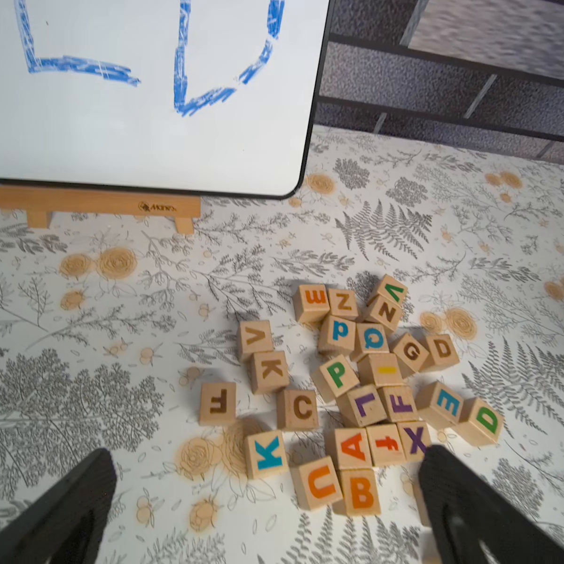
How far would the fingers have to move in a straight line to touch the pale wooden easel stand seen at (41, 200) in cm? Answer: 33.2
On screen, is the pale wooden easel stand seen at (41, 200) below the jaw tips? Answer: no
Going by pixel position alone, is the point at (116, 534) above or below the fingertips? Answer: below
